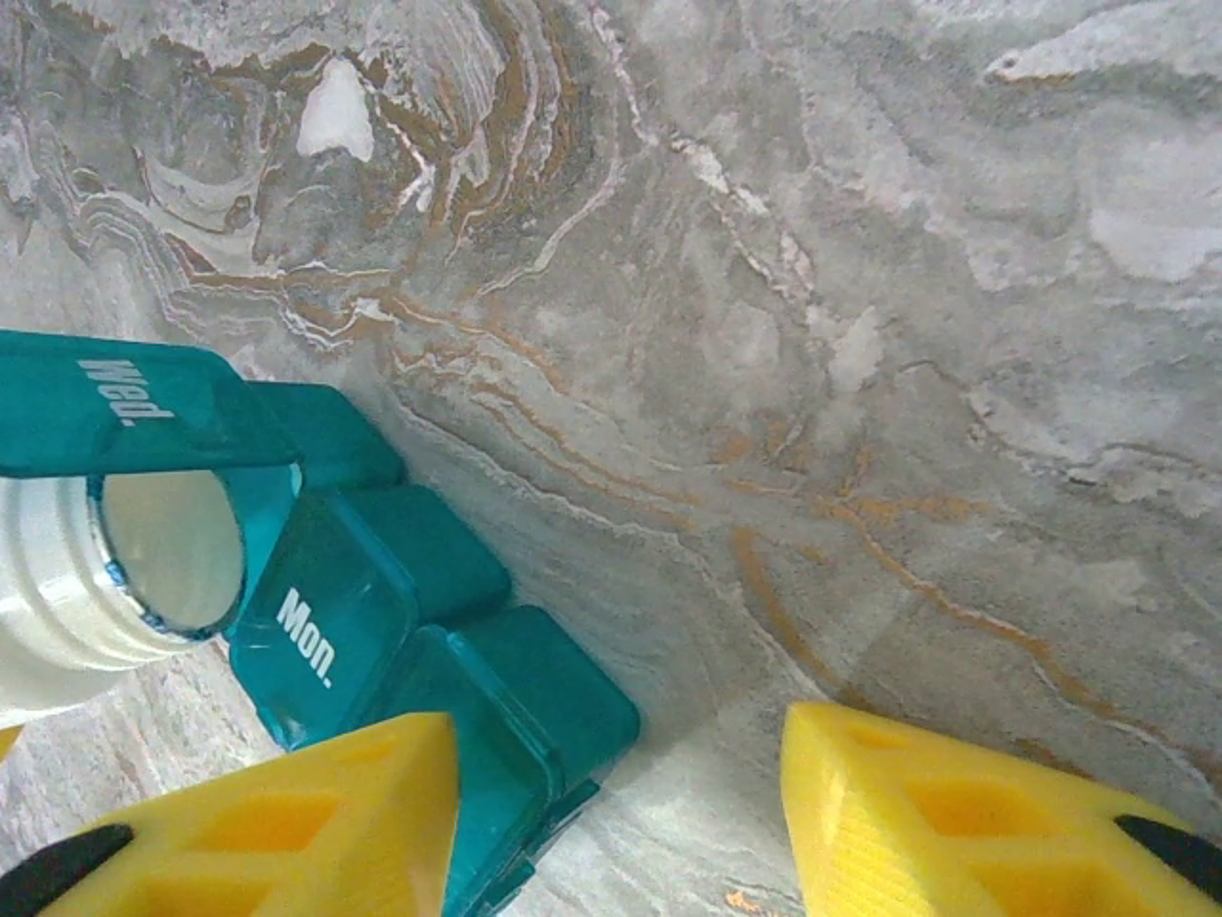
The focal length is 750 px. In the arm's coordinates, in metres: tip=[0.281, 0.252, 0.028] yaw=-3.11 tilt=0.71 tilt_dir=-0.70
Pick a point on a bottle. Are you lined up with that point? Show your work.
Bottle: at (121, 564)
Going straight down, the gripper lands at: (671, 711)
Gap right in the image ~ -0.054 m
Gap up in the image ~ 0.024 m
Image right, in the arm's axes = (cos(yaw), sin(yaw)) = (cos(-3.11), sin(-3.11)) = (-1.000, -0.032)
Image up, in the arm's axes = (-sin(yaw), cos(yaw)) = (0.032, -1.000)
Move = gap right * image right + gap up * image up = -0.054 * (-1.000, -0.032) + 0.024 * (0.032, -1.000) = (0.055, -0.022) m
New position = tip + move = (0.281, 0.252) + (0.055, -0.022) = (0.336, 0.230) m
Length of the move = sqrt(0.055**2 + (-0.022)**2) = 0.059 m
Lined up (within 0.02 m)? 0.059 >= 0.02, so no
